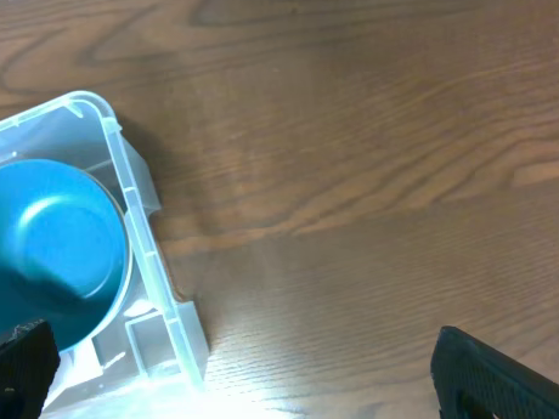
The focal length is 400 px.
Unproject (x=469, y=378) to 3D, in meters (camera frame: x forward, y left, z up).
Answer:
(0.082, -0.038, -0.034)

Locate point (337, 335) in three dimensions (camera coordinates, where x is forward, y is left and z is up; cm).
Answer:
(40.5, -5.7, -12.8)

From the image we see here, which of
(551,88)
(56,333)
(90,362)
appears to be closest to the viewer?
(56,333)

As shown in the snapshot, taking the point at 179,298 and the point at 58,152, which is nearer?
the point at 58,152

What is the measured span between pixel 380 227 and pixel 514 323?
0.515ft

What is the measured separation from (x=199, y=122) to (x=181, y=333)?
23.5 centimetres

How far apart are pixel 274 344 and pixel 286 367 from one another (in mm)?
26

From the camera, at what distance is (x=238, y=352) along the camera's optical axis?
1.322ft

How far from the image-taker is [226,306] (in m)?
0.407

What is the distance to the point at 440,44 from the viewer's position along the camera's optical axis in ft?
1.417

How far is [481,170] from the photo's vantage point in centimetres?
42.1

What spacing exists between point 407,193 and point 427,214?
2.8 centimetres

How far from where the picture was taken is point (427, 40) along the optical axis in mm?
432

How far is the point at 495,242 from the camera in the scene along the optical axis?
1.360ft

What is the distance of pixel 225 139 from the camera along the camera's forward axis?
42.2 centimetres

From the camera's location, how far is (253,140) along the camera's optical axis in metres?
0.422

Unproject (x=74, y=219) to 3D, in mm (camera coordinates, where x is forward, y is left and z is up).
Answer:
(375, 205, -10)

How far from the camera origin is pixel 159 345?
399 mm

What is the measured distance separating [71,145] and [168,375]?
25.2cm

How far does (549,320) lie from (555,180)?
138 millimetres

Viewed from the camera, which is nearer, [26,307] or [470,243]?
[26,307]

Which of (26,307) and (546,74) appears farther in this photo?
(546,74)

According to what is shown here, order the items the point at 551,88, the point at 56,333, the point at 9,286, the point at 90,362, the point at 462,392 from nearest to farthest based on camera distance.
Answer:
1. the point at 462,392
2. the point at 56,333
3. the point at 9,286
4. the point at 90,362
5. the point at 551,88
